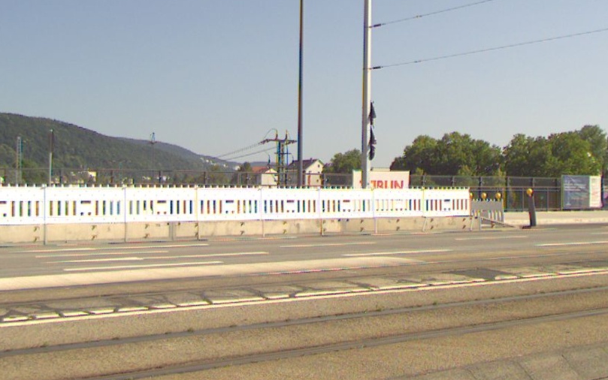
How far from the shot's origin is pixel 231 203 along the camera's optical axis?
853 inches

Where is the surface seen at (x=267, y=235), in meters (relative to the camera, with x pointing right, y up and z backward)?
(-1.03, -1.20, -20.53)

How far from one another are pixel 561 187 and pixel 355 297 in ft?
123

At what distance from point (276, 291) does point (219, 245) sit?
27.9ft

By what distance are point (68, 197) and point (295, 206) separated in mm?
7212

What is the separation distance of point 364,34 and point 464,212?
7690mm

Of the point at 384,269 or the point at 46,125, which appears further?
the point at 46,125

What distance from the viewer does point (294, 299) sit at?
303 inches

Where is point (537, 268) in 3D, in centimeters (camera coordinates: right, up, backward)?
(331, -107, -1086)

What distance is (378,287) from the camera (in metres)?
8.62

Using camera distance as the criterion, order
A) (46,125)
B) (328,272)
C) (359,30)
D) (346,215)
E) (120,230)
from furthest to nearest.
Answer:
(359,30) → (346,215) → (46,125) → (120,230) → (328,272)

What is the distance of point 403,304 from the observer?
7.64 meters

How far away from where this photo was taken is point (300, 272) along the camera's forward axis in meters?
10.2

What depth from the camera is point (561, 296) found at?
8.52 metres

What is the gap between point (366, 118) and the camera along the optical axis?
2921 cm

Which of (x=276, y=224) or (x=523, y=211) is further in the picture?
(x=523, y=211)

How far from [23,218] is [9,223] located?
388 mm

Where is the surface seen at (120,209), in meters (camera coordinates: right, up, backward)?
(-4.96, -0.49, -19.69)

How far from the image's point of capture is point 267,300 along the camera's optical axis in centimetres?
766

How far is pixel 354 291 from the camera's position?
326 inches

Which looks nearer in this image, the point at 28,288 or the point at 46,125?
the point at 28,288

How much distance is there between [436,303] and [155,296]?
9.78 ft

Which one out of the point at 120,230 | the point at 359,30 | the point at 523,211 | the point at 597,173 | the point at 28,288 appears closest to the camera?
the point at 28,288
